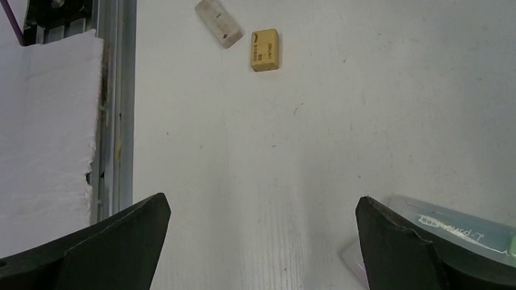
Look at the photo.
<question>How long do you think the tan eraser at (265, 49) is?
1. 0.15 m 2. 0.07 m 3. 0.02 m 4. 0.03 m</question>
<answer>4</answer>
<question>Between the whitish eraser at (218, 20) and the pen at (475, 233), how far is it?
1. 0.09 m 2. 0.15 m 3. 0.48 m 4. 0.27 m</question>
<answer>4</answer>
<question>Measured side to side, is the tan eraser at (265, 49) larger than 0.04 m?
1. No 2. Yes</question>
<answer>1</answer>
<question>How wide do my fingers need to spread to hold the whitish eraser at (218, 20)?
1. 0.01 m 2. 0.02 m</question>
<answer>2</answer>
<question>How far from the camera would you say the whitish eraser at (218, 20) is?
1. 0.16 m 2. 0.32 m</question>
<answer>2</answer>
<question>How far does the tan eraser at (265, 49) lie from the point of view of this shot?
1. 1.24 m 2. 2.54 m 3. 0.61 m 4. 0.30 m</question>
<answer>4</answer>
